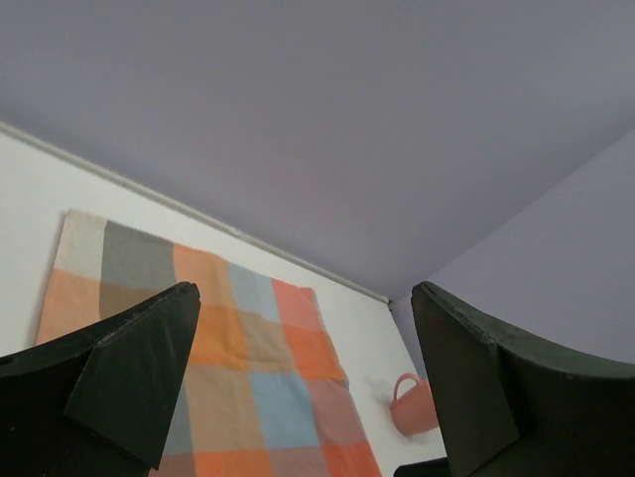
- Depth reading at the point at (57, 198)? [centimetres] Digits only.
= 51.0
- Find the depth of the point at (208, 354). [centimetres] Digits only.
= 51.7
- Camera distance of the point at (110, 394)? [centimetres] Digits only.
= 8.8
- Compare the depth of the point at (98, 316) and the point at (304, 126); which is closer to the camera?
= point at (98, 316)
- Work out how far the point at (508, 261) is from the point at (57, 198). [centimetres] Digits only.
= 91.9
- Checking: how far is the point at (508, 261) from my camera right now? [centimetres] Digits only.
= 93.8
